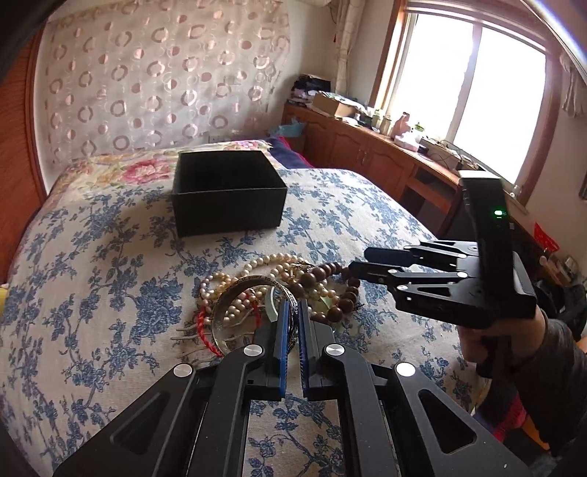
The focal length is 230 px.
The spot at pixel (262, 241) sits 0.26 m from the camera.
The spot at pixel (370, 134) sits 1.32 m from the camera.
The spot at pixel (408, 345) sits 0.19 m from the camera.
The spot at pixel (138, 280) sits 0.18 m from the camera.
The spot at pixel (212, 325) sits 0.14 m from the camera.
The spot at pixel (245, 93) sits 1.67 m from the camera.
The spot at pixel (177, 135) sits 1.63 m from the camera.
